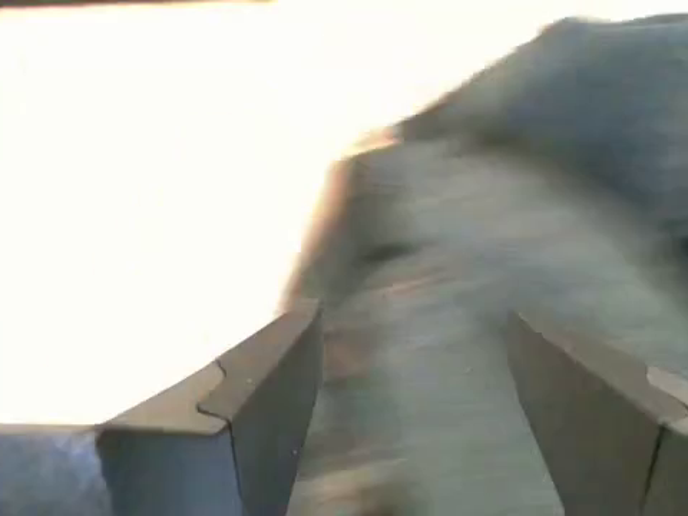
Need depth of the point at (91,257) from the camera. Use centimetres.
Approximately 42.4 centimetres.

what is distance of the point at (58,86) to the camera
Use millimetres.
Looks like 512 millimetres.

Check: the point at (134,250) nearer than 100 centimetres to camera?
yes

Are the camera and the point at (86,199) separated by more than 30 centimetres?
yes

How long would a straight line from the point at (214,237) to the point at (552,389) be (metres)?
Around 0.384 metres.

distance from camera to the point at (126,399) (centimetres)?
The point at (126,399) sits about 36.9 centimetres away.

